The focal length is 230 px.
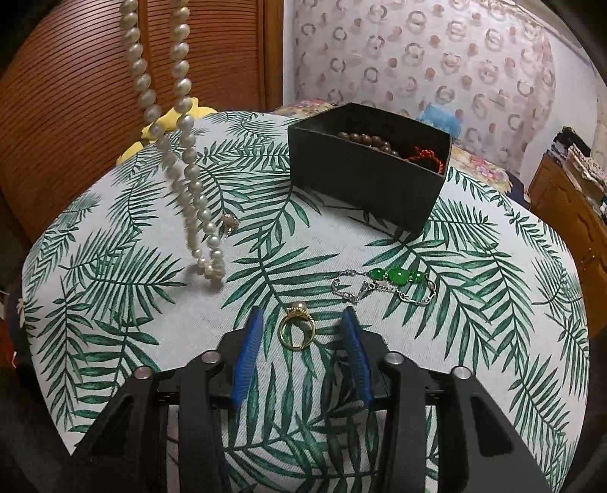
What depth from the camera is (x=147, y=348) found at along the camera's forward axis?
0.370 feet

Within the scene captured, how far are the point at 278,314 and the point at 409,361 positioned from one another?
0.079m

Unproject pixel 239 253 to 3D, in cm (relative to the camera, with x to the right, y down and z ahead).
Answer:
(-4.4, -0.2, 16.0)

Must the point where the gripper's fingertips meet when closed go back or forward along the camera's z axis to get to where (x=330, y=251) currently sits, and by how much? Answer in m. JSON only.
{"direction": "forward", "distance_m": 0.032}

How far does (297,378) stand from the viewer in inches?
4.26

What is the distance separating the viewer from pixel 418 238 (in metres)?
0.170

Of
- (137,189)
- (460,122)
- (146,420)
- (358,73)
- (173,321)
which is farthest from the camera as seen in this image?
(358,73)

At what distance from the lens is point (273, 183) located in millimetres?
214

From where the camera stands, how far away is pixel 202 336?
12.1cm

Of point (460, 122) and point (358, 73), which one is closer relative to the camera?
point (460, 122)

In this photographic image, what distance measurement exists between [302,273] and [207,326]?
68 mm

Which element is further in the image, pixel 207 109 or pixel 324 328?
pixel 207 109

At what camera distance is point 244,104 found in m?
1.078

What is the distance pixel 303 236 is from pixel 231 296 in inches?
2.65

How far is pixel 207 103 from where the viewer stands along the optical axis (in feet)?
2.881

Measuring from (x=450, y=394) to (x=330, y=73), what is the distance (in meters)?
2.318

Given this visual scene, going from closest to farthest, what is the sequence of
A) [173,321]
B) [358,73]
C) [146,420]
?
[146,420] < [173,321] < [358,73]

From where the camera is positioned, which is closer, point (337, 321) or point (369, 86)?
point (337, 321)

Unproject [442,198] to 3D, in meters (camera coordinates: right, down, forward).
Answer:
(0.146, -0.060, 0.207)

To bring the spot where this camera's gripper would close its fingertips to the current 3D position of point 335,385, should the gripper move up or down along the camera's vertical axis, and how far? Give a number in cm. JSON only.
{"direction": "down", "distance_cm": 3.0}

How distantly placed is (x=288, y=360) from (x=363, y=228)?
112 millimetres

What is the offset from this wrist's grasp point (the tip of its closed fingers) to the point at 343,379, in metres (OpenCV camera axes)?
(0.020, 0.028, -0.022)

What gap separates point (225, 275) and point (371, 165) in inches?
4.99

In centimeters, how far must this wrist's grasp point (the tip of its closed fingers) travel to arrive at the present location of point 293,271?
3.5

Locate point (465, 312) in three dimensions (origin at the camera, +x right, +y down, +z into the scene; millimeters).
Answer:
(111, 39, 128)

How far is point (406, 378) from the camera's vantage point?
0.215 ft

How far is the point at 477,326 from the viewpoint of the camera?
0.120 m
